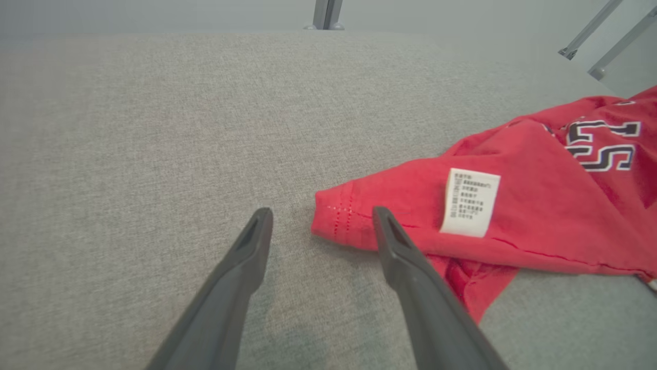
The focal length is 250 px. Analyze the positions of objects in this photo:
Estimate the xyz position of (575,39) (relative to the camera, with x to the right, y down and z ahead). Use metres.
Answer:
(0.928, -0.594, 0.888)

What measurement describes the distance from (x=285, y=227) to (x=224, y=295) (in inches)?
2.99

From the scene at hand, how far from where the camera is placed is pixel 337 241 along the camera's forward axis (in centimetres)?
12.2

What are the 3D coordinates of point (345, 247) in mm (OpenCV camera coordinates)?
(9, 29, 145)

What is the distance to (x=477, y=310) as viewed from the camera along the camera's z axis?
133 mm

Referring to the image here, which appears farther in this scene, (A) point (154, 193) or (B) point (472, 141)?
(B) point (472, 141)

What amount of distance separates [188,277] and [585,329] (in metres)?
0.25

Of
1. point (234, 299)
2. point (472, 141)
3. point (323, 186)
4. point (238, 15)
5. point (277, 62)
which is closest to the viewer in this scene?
point (234, 299)

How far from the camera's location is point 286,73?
225 millimetres

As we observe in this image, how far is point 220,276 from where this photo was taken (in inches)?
2.88

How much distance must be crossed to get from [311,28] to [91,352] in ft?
2.13

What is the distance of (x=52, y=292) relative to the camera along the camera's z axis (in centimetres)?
10.6

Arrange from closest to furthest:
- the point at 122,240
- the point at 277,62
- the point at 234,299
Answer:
the point at 234,299, the point at 122,240, the point at 277,62

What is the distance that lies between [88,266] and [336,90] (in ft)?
0.68

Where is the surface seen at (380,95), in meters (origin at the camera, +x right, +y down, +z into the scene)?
(0.047, -0.093, 0.231)

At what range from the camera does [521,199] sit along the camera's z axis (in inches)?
5.90

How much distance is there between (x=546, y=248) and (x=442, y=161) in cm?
8.5

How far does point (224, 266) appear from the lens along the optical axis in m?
0.08

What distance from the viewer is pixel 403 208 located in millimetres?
125

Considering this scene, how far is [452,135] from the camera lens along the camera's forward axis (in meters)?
0.22

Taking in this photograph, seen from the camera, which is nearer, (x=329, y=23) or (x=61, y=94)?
(x=61, y=94)

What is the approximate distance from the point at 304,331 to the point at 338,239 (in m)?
0.05

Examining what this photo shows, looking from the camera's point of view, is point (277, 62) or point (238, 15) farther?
point (238, 15)
